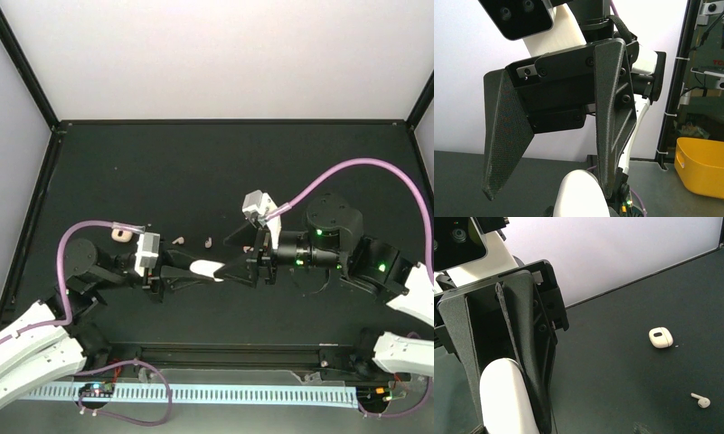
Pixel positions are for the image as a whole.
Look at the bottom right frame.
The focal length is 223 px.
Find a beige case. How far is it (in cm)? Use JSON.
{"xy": [661, 337], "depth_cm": 50.1}
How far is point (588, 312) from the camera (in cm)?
67.2
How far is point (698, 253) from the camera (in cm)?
77.8
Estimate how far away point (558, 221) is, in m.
0.619
